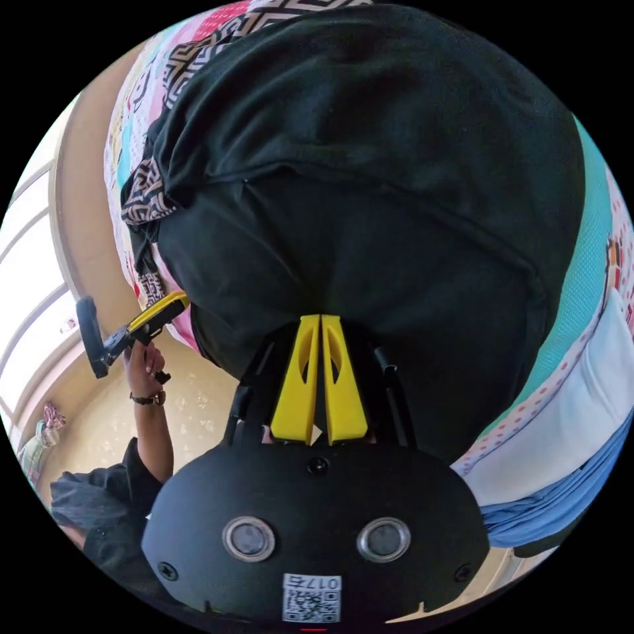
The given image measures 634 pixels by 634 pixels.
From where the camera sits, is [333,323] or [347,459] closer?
[347,459]

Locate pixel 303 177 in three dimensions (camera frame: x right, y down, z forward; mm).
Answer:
(-7, -73, 75)

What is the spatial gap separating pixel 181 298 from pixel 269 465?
27.0 centimetres

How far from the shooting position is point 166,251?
0.178 metres

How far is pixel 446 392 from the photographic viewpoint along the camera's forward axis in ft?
0.345

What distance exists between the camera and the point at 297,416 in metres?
0.063

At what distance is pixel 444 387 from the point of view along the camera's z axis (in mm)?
104

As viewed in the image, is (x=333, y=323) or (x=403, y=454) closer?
(x=403, y=454)

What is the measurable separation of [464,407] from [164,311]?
0.356 m

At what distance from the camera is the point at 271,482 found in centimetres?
3.9

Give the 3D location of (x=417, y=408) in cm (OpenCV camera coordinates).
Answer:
(8.1, 6.8, 12.6)

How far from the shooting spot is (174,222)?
138 mm

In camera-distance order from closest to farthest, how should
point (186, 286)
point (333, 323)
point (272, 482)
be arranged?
point (272, 482) → point (333, 323) → point (186, 286)

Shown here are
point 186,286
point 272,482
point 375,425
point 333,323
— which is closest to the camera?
point 272,482

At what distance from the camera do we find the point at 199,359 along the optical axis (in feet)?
3.741

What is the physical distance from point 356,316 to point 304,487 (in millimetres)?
93

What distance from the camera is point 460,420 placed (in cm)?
10.9

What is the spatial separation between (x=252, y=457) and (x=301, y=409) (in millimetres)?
26

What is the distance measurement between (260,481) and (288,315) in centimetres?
11.5

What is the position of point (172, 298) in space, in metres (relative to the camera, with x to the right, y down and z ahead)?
(-0.213, -0.037, 0.219)

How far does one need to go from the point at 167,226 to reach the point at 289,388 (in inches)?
8.73

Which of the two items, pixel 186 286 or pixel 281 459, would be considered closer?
pixel 281 459

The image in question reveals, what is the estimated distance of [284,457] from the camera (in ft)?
0.150
